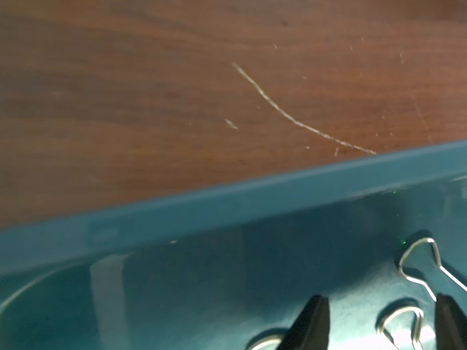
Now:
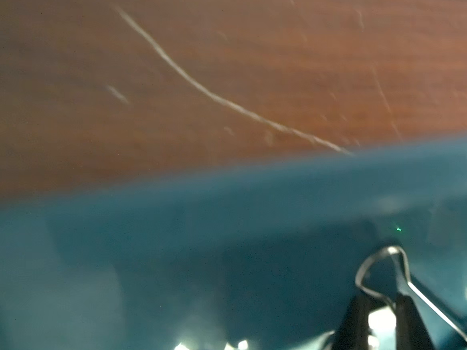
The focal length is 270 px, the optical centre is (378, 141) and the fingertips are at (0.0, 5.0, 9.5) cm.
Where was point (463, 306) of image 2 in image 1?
out of view
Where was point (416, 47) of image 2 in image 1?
[445, 77]
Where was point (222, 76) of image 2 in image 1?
[303, 107]
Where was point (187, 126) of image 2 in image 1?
[278, 146]
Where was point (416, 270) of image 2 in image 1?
[446, 256]
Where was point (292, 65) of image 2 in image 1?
[353, 96]
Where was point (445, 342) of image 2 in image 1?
out of view
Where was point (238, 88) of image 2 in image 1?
[314, 116]
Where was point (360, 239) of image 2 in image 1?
[399, 230]
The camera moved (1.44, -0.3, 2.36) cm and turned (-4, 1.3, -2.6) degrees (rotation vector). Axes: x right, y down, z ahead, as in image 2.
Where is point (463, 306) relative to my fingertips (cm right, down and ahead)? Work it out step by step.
In image 1: out of view, so can't triangulate
Estimated depth ≈ 10.7 cm
Right of the camera ≈ 3.4 cm
Down from the camera ≈ 6.1 cm
Offset = (right, down, depth) − fingertips = (3.4, 6.1, 10.7) − (0.0, 5.0, 9.5) = (3.4, 1.1, 1.2) cm
Between the fingers? maybe
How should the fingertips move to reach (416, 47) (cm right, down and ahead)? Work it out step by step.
In image 1: (445, 77)
Lens distortion: small
Without the rotation = (445, 77) rotated by (4, -1.3, 2.6) degrees = (443, 60)
Shift in x = 443 − 416 = 27 px
Pixels from centre = 443 − 378 = 65 px
Depth = (focal length × move right − pixels from centre × move ahead) ÷ shift = (270 × 1.44 − 65 × 2.36) ÷ 27 = (388.8 − 153.4) ÷ 27 = 235.4 ÷ 27 = 8.7 cm
Right of the camera ≈ 1.3 cm
Down from the camera ≈ -2.8 cm
Offset = (right, down, depth) − fingertips = (1.3, -2.8, 8.7) − (0.0, 5.0, 9.5) = (1.3, -7.8, -0.8) cm
Between the fingers? no
